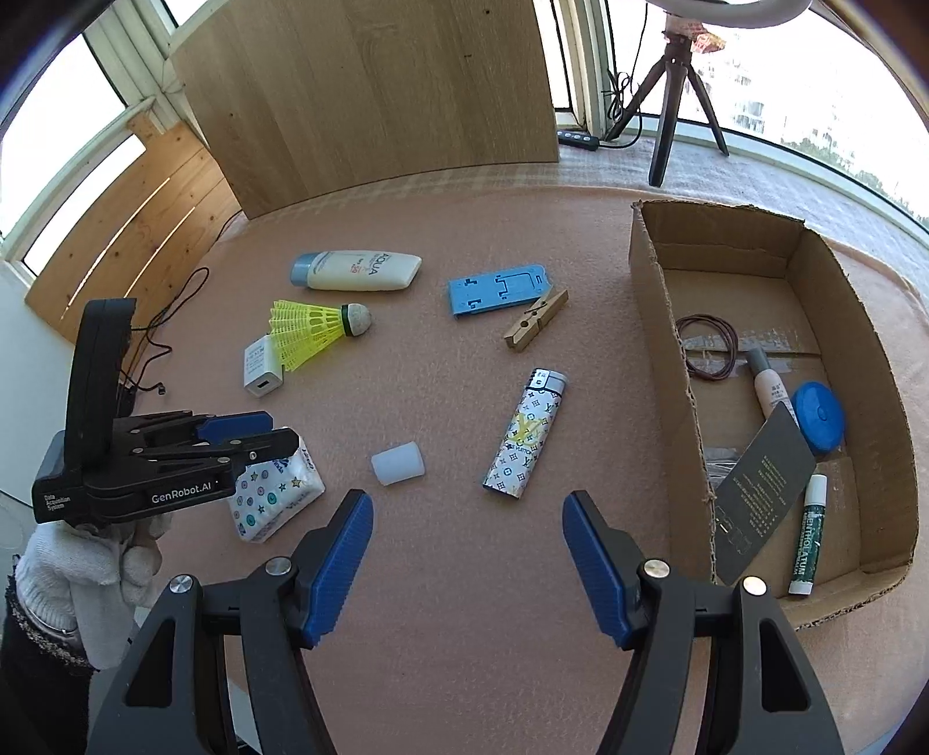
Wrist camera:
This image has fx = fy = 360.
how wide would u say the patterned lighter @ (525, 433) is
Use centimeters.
2.3 cm.
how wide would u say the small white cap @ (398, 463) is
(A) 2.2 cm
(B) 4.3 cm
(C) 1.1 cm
(A)
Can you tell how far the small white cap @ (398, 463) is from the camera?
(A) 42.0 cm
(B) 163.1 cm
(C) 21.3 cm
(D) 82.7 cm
(C)
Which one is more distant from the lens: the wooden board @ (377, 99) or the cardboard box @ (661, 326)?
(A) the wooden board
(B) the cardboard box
(A)
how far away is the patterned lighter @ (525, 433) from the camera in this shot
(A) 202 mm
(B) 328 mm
(A)
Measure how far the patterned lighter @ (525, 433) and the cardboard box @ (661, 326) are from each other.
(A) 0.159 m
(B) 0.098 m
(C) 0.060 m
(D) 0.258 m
(B)
